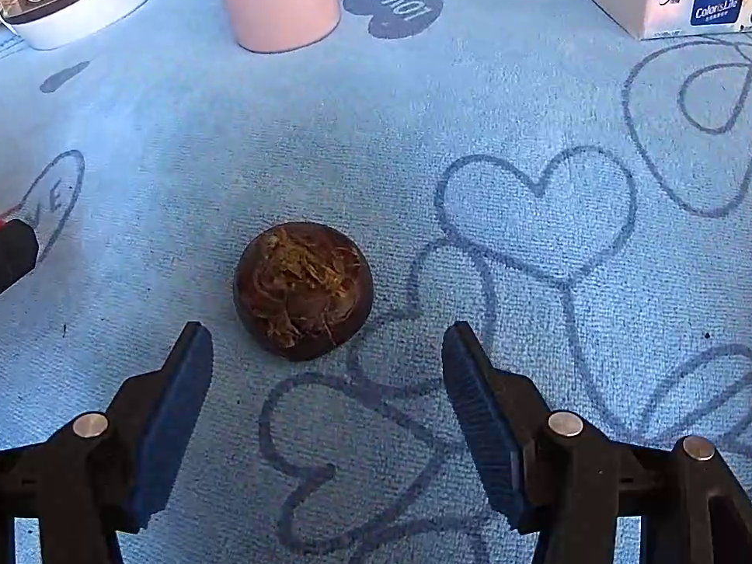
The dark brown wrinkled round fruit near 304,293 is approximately 0.039m in width.
